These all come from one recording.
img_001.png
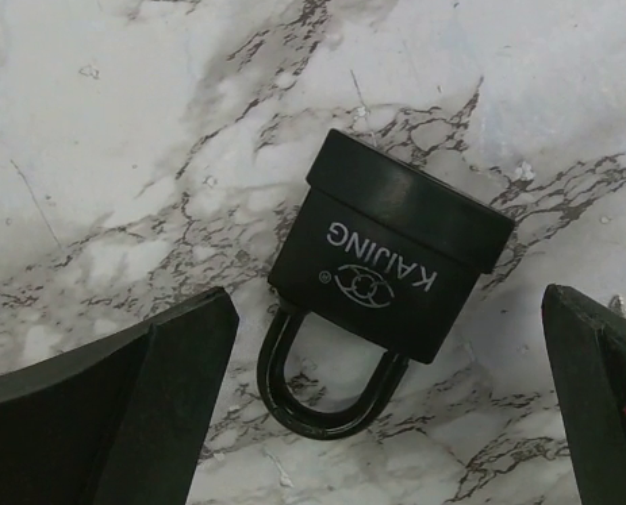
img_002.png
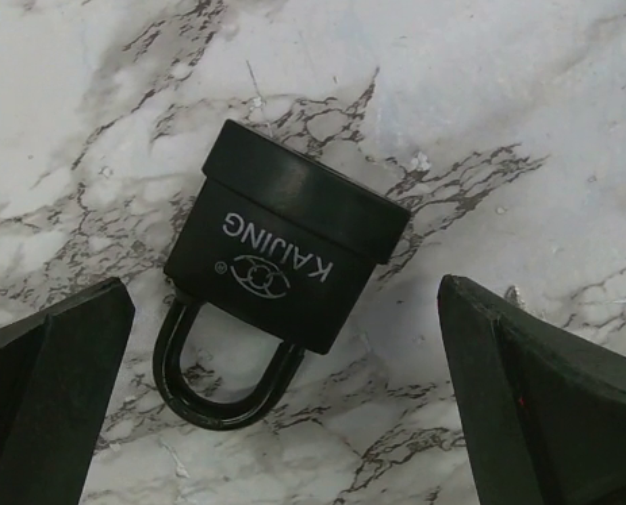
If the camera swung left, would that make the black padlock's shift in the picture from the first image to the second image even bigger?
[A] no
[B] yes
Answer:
[A] no
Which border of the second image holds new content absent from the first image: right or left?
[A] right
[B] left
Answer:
[A] right
